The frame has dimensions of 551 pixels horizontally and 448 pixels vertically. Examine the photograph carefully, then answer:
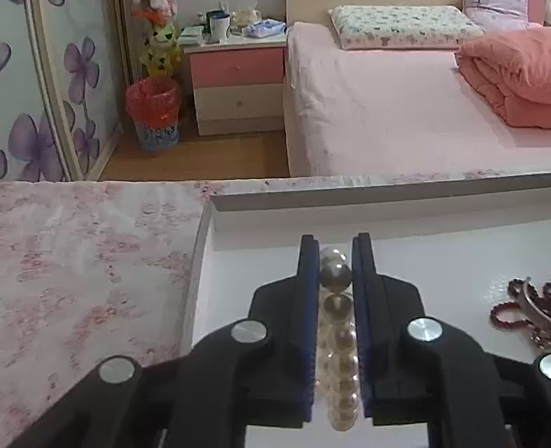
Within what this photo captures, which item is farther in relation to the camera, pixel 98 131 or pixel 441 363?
pixel 98 131

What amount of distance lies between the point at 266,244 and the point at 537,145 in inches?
39.83

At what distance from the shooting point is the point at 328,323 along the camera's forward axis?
0.118 meters

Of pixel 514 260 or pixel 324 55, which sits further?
pixel 324 55

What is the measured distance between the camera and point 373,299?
9.0 centimetres

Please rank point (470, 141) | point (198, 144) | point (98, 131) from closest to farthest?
point (470, 141), point (98, 131), point (198, 144)

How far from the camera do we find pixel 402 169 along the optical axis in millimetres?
966

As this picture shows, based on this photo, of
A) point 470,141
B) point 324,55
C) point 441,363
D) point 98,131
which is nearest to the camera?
point 441,363

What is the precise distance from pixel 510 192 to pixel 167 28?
1.933 m

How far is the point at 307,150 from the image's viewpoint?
1.130 m

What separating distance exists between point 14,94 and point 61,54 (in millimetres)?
347

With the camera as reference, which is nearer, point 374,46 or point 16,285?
point 16,285

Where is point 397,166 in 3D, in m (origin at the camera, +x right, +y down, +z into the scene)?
(0.287, -0.133, 0.979)

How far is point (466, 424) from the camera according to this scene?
54 millimetres

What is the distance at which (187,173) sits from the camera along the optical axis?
1.807 meters

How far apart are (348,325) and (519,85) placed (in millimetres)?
1167

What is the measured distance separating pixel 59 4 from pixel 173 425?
68.12 inches

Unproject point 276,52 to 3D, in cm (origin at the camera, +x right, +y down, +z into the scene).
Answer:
(-0.6, -74.8, 179.0)

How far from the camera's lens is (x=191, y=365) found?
0.072 meters

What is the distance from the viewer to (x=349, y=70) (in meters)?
1.458

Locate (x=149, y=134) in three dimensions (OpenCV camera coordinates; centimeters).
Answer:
(-59.3, -39.2, 191.0)

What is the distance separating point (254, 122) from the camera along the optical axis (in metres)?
2.002

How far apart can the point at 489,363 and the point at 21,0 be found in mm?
1548
